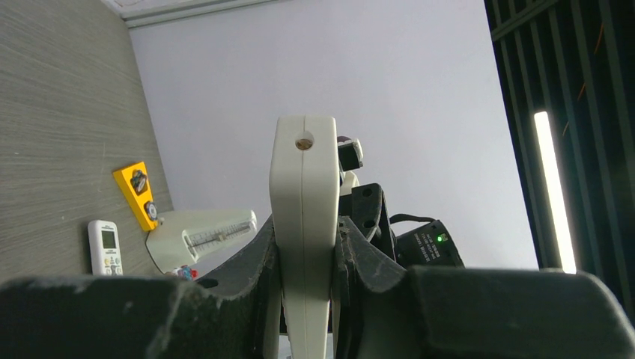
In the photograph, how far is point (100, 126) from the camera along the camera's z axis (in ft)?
1.78

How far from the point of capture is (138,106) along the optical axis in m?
0.72

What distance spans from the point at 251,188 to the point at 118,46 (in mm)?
429

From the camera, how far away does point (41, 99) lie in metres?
0.41

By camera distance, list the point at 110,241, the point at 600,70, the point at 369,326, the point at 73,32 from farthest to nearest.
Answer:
the point at 600,70
the point at 73,32
the point at 110,241
the point at 369,326

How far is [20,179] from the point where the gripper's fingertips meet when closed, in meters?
0.39

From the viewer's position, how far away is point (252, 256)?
0.09 m

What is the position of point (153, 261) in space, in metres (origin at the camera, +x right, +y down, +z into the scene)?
(-0.311, 0.154, 0.611)

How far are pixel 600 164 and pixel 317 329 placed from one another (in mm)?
2573

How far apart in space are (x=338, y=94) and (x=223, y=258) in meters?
0.52

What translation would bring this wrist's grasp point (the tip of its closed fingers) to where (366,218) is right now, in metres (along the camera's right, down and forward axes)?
(0.038, 0.009, 0.084)

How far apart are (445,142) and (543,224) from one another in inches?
79.35

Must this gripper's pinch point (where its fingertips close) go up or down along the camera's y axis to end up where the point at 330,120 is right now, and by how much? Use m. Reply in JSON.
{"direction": "up", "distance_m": 0.038}

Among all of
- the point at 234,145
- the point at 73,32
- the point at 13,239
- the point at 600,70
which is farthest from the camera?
the point at 600,70

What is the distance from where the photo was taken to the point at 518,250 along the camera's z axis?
91.4 centimetres

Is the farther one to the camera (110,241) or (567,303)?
(110,241)

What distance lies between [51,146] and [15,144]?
0.179ft

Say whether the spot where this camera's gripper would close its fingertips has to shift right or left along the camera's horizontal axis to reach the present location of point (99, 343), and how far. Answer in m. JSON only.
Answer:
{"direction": "left", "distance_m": 0.017}

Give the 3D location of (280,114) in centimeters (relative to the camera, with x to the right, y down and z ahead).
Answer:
(-9.6, -17.2, 83.9)

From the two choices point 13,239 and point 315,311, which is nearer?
point 315,311

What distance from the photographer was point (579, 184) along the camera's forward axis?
7.047ft

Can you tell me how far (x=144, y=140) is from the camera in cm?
70.8

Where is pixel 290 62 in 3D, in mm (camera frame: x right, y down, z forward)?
(-69, -306, 837)

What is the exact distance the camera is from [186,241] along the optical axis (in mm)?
621

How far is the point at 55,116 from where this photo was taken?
433 mm

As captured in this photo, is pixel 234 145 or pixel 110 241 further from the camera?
pixel 234 145

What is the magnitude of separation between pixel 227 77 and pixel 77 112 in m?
0.40
